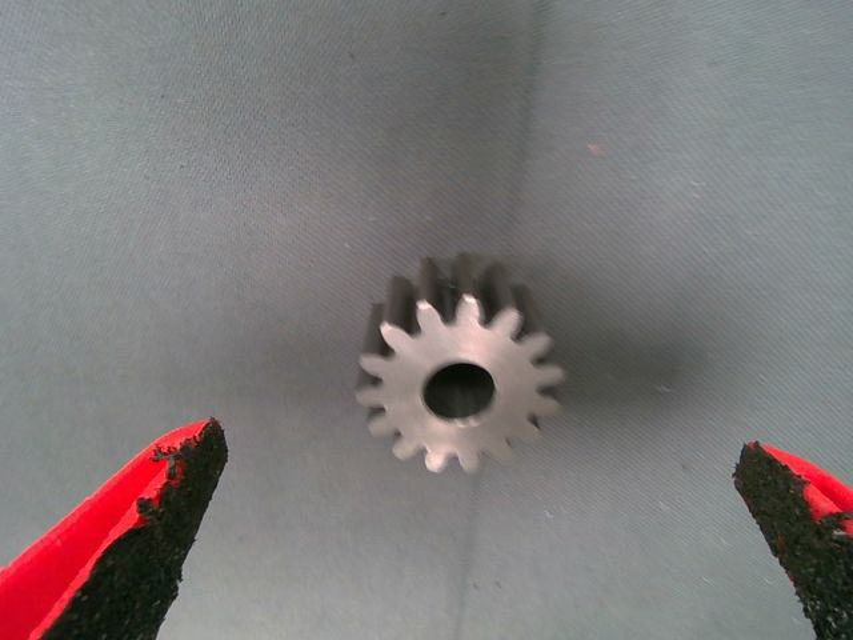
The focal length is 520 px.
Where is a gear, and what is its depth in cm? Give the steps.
Position in the image: (463, 383)
Edge pixels: (411, 284), (495, 456)
Size in pixels = √((495 − 411)² + (456 − 284)²) = 191 px
True size ≈ 4.3 cm
Depth = focal length × true size ÷ size in pixels = 520 × 4.3 ÷ 191 = 11.7 cm
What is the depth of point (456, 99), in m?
0.104
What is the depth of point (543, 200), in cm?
11.4
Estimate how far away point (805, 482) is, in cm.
7.9
